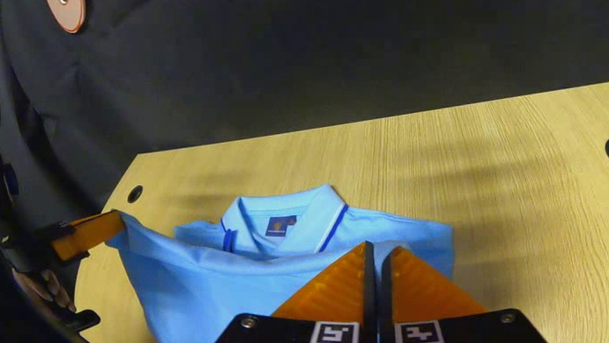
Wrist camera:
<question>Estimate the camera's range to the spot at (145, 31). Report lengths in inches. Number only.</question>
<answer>11.5</answer>
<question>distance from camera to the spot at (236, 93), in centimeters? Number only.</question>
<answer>37.6</answer>
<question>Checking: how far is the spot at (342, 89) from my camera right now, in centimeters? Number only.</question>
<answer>33.5</answer>
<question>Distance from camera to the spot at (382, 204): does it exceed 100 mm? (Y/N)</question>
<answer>Y</answer>
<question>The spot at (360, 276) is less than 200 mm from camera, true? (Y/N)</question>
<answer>Y</answer>
